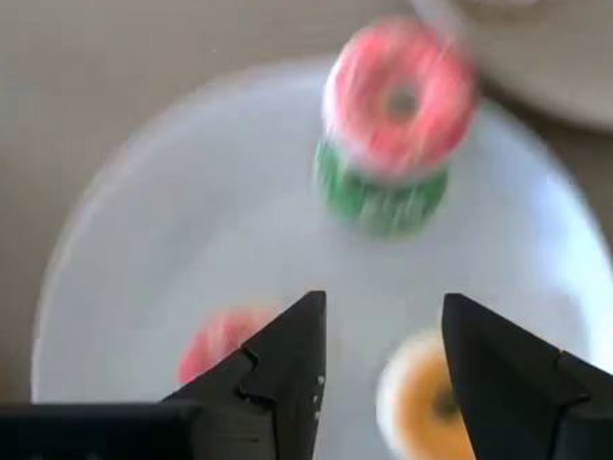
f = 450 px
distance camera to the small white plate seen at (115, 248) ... 15.5 centimetres
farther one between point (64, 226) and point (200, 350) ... Point (64, 226)
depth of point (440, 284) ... 16.7 centimetres
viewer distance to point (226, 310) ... 16.4 centimetres
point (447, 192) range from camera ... 16.9 centimetres
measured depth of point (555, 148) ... 17.5 centimetres
